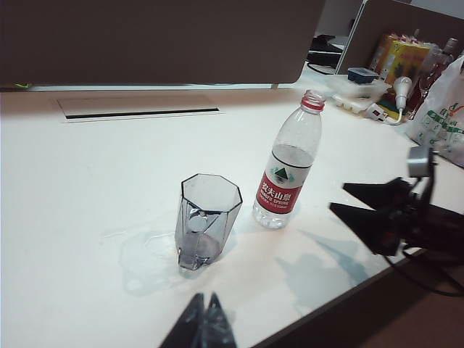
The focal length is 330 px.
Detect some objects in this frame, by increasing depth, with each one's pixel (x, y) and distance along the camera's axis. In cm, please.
1. clear drinking glass: [210, 204]; 45.0 cm
2. clear plastic water bottle: [294, 148]; 46.1 cm
3. white plastic bag: [438, 122]; 96.2 cm
4. small blue container: [359, 75]; 111.2 cm
5. clear plastic container: [340, 83]; 113.2 cm
6. yellow box: [403, 58]; 122.0 cm
7. clear plastic water bottle: [444, 59]; 123.9 cm

